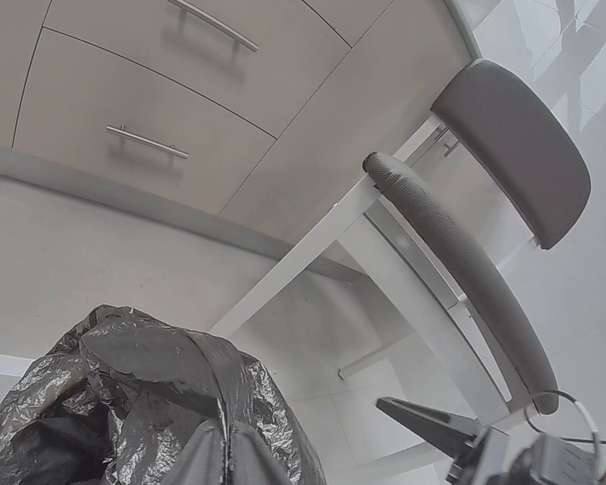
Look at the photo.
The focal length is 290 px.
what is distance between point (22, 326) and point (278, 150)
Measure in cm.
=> 57.1 cm
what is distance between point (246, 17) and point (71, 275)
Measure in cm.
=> 52.2 cm
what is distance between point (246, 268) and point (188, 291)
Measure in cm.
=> 24.1 cm
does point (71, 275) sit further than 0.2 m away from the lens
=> Yes
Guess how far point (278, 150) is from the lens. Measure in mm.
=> 596 mm
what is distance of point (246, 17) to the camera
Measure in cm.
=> 38.1 cm
